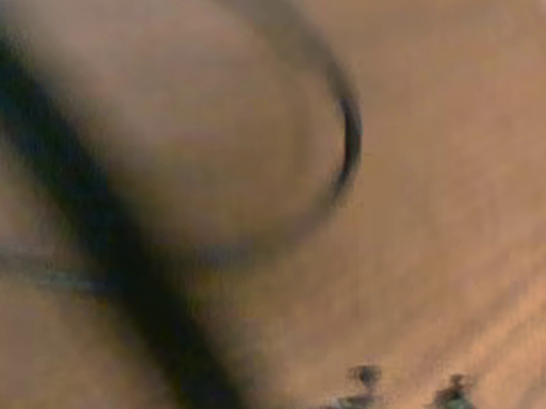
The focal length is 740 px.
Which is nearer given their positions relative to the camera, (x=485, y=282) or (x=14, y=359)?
(x=14, y=359)

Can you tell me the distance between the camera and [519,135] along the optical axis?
0.26 meters

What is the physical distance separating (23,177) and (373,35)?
125mm

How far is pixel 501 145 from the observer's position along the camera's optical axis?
0.833 feet

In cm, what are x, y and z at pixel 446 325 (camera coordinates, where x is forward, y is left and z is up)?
(22.2, -5.4, -3.7)

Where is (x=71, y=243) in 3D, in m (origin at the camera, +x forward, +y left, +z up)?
(0.216, 0.054, -0.011)

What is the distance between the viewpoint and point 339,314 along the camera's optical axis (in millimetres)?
219

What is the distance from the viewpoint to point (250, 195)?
0.23 metres

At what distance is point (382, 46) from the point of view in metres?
0.26

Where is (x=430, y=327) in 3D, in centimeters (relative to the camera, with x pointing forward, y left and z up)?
(22.2, -4.8, -3.8)

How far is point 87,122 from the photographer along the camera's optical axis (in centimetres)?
23.2

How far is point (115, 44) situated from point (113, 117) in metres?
0.03

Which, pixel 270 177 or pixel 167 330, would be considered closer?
pixel 167 330

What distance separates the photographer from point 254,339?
21.2 cm

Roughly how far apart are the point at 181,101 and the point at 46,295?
0.237 ft

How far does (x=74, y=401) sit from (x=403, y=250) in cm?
10.3

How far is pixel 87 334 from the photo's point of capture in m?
0.21

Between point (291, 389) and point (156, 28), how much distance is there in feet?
0.41

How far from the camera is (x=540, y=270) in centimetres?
23.5

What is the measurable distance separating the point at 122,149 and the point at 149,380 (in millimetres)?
69
